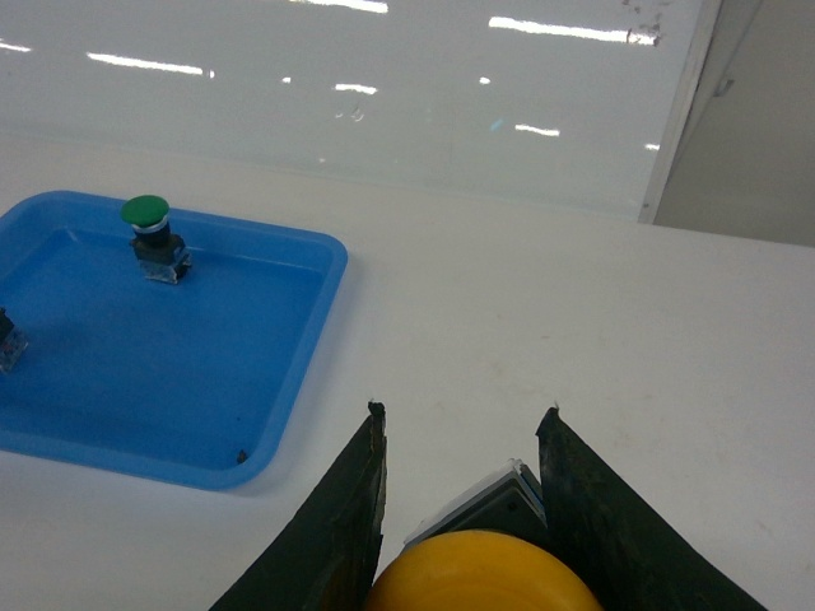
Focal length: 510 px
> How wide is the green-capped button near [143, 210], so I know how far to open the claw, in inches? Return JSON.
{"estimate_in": 1.4}
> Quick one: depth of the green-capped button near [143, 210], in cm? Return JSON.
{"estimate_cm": 42.3}
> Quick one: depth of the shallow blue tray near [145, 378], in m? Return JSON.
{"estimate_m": 0.403}
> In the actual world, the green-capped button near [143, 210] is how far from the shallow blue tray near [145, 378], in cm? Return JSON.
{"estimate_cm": 13.9}
